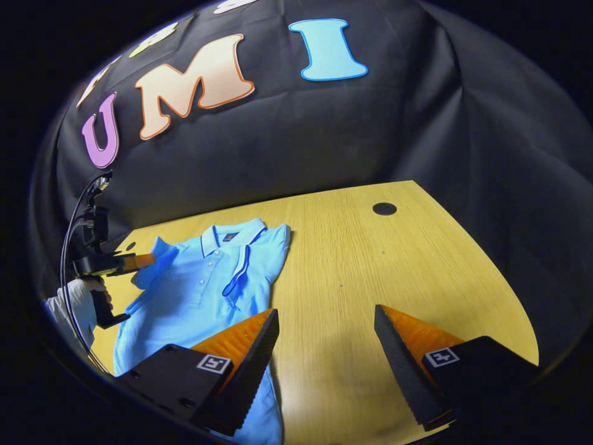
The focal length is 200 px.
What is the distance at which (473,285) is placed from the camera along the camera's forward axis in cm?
18.1

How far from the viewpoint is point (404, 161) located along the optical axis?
50.3 cm

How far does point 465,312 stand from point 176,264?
53.9 centimetres

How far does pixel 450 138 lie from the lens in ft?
1.420

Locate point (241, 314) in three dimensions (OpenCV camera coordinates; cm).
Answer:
(-8.2, 14.7, 24.6)

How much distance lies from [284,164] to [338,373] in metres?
0.500

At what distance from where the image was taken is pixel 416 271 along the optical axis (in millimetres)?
243

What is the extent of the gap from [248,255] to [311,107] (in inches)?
15.94

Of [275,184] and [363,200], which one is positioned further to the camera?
[275,184]

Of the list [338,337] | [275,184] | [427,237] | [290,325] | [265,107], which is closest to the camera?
[338,337]

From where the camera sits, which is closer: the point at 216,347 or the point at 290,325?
the point at 216,347

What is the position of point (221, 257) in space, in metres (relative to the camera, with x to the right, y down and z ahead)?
(-0.157, 0.080, 0.383)

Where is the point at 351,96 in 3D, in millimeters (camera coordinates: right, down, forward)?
(120, -357, 380)

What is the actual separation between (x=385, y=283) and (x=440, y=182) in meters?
0.520

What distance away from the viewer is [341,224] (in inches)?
15.22

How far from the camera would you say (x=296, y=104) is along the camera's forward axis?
1.304 ft

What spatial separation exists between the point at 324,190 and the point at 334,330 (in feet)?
1.388

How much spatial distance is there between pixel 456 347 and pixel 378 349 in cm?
14.9

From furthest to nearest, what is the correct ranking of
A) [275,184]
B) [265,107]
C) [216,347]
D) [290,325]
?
[275,184], [265,107], [290,325], [216,347]

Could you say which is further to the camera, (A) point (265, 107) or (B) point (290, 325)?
(A) point (265, 107)

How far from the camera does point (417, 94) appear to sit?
14.31 inches

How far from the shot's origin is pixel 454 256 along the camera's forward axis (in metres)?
0.237

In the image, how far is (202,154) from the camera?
45.8 centimetres
